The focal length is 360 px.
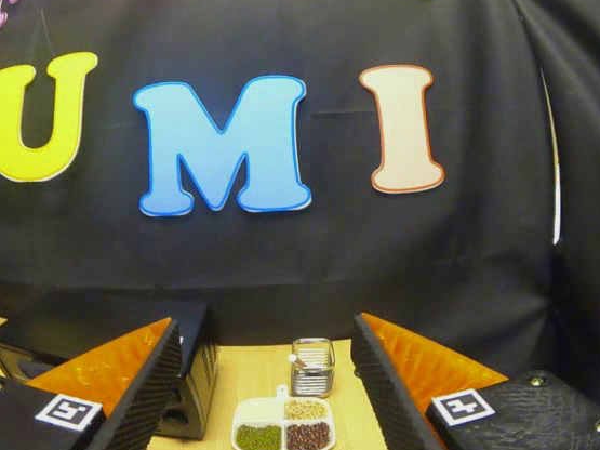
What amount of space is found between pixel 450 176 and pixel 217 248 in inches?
19.87

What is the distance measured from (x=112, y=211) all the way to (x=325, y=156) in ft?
1.463

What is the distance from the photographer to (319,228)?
67.9 centimetres

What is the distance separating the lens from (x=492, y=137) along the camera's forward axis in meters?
0.648

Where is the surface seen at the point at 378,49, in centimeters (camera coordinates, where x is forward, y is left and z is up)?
(59.4, -16.8, 38.7)

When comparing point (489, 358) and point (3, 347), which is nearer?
point (3, 347)

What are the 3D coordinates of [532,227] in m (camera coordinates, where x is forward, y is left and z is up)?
(0.699, -0.561, -0.030)

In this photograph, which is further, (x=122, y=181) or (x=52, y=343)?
(x=122, y=181)

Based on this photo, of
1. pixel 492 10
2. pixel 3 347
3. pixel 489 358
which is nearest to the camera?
pixel 3 347

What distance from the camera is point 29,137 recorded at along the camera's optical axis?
22.12 inches

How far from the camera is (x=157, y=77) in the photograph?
567 mm

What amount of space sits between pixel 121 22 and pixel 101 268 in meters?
0.605

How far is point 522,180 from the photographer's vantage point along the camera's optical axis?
67.2cm

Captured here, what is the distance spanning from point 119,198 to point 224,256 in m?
0.252

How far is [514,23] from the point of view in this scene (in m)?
0.564

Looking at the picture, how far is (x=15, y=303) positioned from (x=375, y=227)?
0.881 m

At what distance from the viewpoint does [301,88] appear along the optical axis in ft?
1.968

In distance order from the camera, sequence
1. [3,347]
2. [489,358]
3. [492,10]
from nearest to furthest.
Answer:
1. [3,347]
2. [492,10]
3. [489,358]

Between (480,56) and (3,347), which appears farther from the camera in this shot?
(480,56)

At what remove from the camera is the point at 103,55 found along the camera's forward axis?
21.20 inches

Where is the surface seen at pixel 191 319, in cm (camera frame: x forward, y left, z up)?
(53.0, 17.1, -18.0)

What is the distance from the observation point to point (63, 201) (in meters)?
0.610

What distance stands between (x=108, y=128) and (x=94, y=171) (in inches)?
4.15
